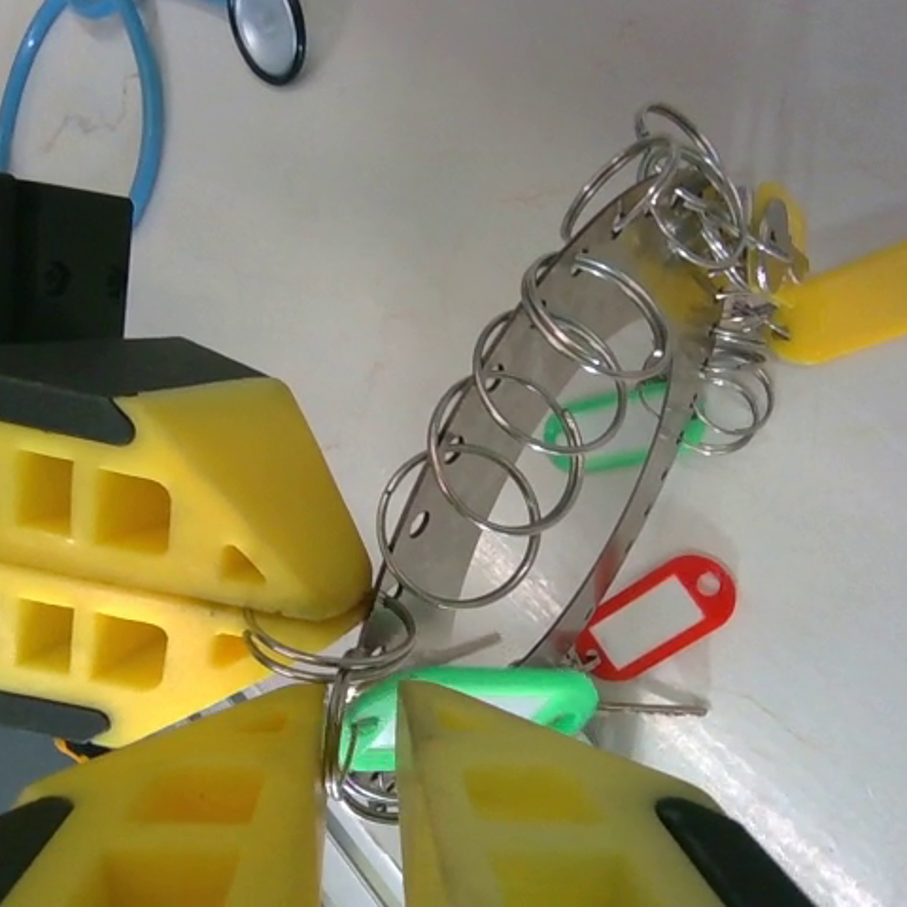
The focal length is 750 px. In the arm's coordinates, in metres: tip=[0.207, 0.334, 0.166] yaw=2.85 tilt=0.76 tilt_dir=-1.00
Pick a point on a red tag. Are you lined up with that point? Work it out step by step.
Red tag: pixel (683, 599)
Spot straight below the gripper: (668, 566)
Offset right in the picture: about 0.004 m
Offset up in the picture: about -0.009 m
Picture right, in the arm's axes = (cos(yaw), sin(yaw)) = (cos(2.85), sin(2.85)) = (-0.958, 0.287)
Picture up, in the arm's axes = (-sin(yaw), cos(yaw)) = (-0.287, -0.958)
Move = offset right * picture right + offset up * picture up = 0.004 * (-0.958, 0.287) + (-0.009) * (-0.287, -0.958) = (-0.001, 0.010) m
New position = tip + move = (0.207, 0.334) + (-0.001, 0.010) = (0.206, 0.344) m
Length of the move = sqrt((-0.001)^2 + 0.010^2) = 0.010 m
Lined up (within 0.02 m)? 0.010 < 0.02, so yes
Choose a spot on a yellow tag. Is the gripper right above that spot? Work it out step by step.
Yellow tag: pixel (896, 291)
Spot straight below the gripper: (668, 566)
Offset right in the picture: about 0.054 m
Offset up in the picture: about 0.074 m
Picture right, in the arm's axes = (cos(yaw), sin(yaw)) = (cos(2.85), sin(2.85)) = (-0.958, 0.287)
Picture up, in the arm's axes = (-sin(yaw), cos(yaw)) = (-0.287, -0.958)
Move = offset right * picture right + offset up * picture up = 0.054 * (-0.958, 0.287) + 0.074 * (-0.287, -0.958) = (-0.073, -0.055) m
New position = tip + move = (0.207, 0.334) + (-0.073, -0.055) = (0.134, 0.279) m
Length of the move = sqrt((-0.073)^2 + (-0.055)^2) = 0.091 m
Lined up (within 0.02 m)? 0.091 >= 0.02, so no
